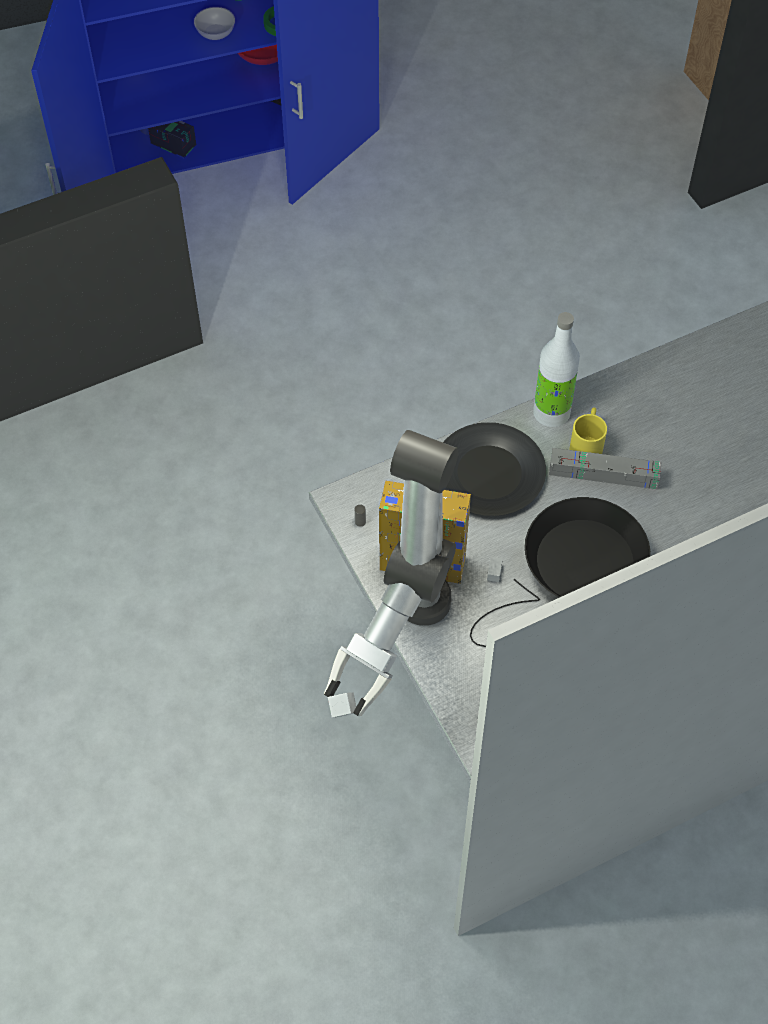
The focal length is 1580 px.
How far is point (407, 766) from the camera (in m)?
3.685
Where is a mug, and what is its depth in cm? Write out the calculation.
Pixel: (589, 433)
Edges: (573, 426), (605, 432)
Apparent size = sqrt((605 - 573)**2 + (432 - 426)**2) = 33 px
Real size ~ 6.6 cm
Depth = focal length * real size / apparent size = 1580 * 6.6 / 33 = 316.0 cm
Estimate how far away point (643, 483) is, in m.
3.121
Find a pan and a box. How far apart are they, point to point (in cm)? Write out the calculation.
Pan: pixel (582, 543), depth ~ 306.0 cm
Box: pixel (605, 468), depth ~ 310.7 cm
Difference in the image plane ~ 15.5 cm
Depth difference = 310.7 - 306.0 = 4.7 cm
Distance = sqrt(difference in the image plane**2 + depth difference**2) = sqrt(15.5**2 + 4.7**2) = 16.2 cm
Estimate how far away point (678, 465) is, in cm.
316.2
